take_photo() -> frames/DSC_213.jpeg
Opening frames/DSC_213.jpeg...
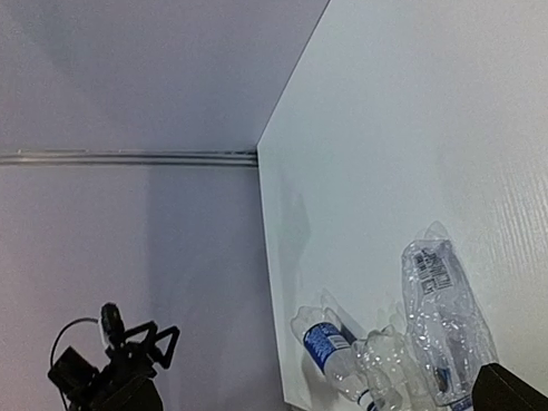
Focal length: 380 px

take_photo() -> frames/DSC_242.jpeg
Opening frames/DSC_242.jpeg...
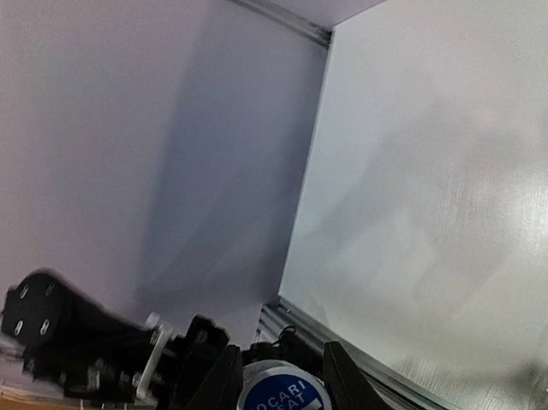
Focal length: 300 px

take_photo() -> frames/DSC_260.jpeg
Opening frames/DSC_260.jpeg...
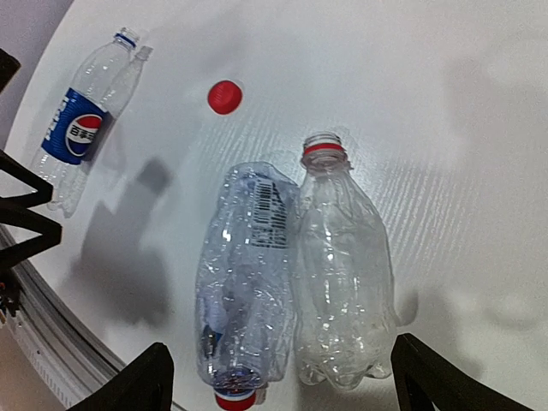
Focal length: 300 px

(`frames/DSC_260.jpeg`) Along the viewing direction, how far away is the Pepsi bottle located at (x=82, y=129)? Approximately 28.7 cm.
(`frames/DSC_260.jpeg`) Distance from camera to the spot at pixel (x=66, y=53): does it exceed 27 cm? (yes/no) Yes
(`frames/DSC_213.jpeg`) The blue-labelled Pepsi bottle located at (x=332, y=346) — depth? It's 49.2 cm away.
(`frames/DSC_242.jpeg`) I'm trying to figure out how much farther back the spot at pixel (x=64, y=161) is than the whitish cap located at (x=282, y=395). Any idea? The gap is 38.1 cm.
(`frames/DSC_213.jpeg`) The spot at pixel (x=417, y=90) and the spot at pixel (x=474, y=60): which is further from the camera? Probably the spot at pixel (x=417, y=90).
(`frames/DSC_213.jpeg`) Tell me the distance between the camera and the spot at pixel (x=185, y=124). Around 95.4 cm.
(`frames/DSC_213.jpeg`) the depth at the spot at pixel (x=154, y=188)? 104.2 cm.
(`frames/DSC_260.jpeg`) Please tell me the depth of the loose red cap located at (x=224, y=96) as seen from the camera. 26.2 cm or so.
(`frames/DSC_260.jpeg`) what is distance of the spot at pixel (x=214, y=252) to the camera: 20.6 cm or so.
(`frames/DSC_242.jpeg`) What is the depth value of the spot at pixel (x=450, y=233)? 33.4 cm from the camera.
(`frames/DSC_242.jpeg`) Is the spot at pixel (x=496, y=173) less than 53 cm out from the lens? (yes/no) Yes
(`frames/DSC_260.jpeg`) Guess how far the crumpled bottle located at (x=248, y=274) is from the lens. Approximately 19.6 cm.
